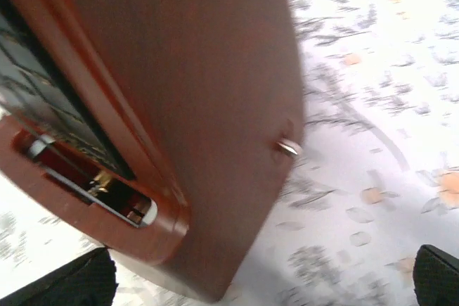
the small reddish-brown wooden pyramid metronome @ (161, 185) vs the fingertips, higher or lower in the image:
higher
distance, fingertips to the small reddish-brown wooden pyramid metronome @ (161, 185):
42 mm
